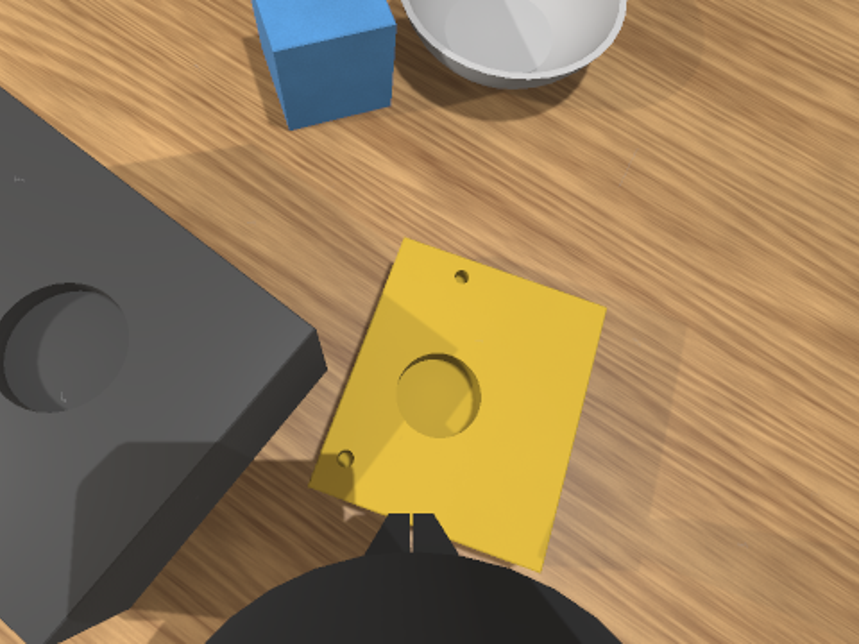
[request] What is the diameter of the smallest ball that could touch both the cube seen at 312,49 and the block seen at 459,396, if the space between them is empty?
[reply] 7 cm.
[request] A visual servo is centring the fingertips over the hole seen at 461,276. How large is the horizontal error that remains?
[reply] 9 cm.
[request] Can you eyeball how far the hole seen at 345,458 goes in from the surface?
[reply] 1 cm.
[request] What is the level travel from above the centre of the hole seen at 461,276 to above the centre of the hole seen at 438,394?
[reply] 4 cm.
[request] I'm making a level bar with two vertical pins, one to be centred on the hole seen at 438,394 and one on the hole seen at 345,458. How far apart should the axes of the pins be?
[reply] 4 cm.
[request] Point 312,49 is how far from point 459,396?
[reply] 14 cm.
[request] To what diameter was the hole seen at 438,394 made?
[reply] 3 cm.
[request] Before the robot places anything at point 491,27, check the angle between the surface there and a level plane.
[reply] 0 degrees.
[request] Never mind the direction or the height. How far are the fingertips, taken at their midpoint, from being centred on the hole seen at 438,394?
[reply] 4 cm.
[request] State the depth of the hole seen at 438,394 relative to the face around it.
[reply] 1 cm.
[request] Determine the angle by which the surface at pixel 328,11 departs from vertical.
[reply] 90 degrees.
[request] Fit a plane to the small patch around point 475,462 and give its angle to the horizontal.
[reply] 0 degrees.
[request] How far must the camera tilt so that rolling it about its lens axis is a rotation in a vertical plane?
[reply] 72 degrees.
